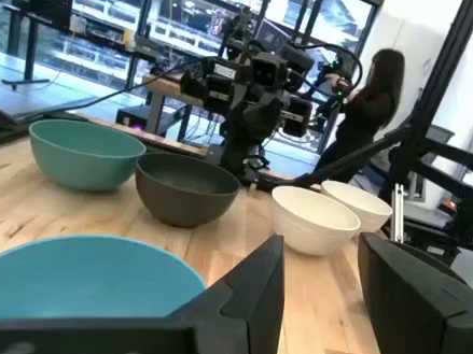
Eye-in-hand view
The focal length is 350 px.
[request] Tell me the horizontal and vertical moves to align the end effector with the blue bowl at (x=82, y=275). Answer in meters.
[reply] 0.179 left / 0.108 down
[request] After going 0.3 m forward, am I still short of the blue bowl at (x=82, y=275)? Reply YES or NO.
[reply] NO
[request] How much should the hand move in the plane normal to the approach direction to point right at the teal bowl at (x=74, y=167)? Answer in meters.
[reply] 0.289 left / 0.072 down
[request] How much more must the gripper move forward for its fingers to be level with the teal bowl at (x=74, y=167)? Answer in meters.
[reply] 0.336
